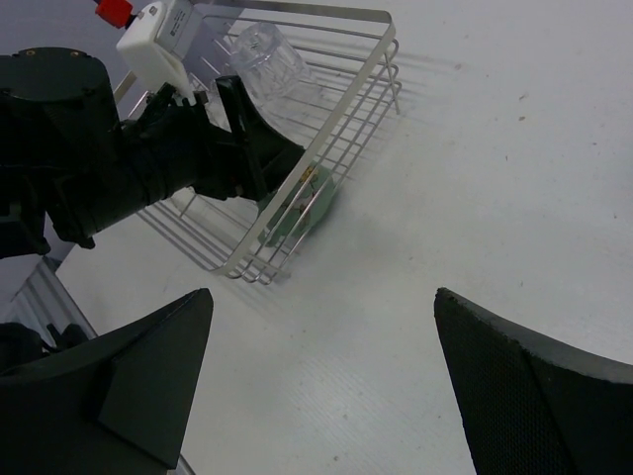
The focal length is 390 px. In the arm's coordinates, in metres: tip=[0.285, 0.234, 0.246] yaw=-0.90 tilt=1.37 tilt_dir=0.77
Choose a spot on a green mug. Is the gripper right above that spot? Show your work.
Green mug: pixel (302, 213)
Spot straight below the gripper: (443, 372)
Error right in the picture: about -0.111 m
Error up in the picture: about 0.158 m
Picture right, in the arm's axes = (cos(yaw), sin(yaw)) = (cos(-0.90), sin(-0.90)) = (0.622, -0.783)
Picture up, in the arm's axes = (-sin(yaw), cos(yaw)) = (0.783, 0.622)
Move = error right * picture right + error up * picture up = -0.111 * (0.622, -0.783) + 0.158 * (0.783, 0.622) = (0.055, 0.185) m
New position = tip + move = (0.285, 0.234) + (0.055, 0.185) = (0.340, 0.419) m
Length of the move = sqrt(0.055^2 + 0.185^2) = 0.193 m
Lined up (within 0.02 m)? 0.193 >= 0.02, so no
